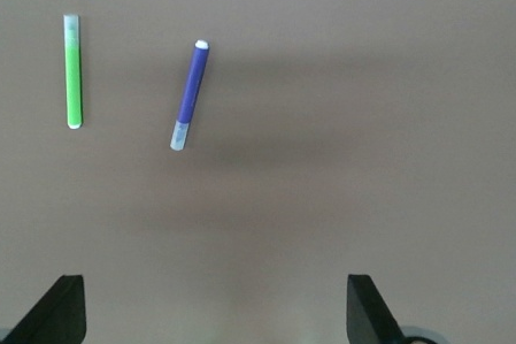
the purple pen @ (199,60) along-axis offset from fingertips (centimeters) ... 33.7
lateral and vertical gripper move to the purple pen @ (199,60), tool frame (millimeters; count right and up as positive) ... (-40, 95)
